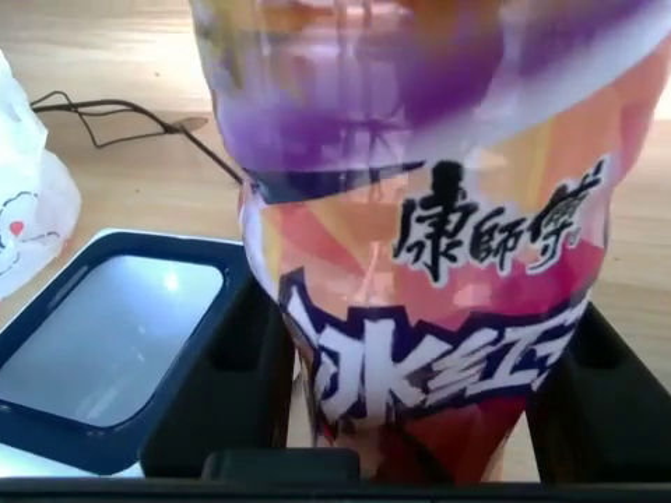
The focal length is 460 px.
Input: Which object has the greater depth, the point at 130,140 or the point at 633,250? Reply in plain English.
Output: In this photo, of the point at 130,140 and the point at 633,250, the more distant one is the point at 130,140.
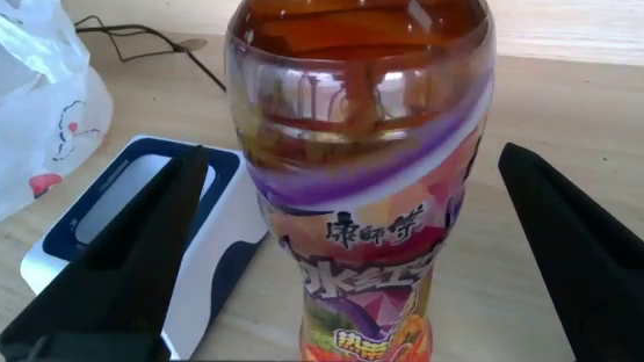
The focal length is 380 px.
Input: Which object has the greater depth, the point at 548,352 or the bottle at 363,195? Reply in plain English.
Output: In this photo, of the point at 548,352 and the bottle at 363,195, the more distant one is the point at 548,352.
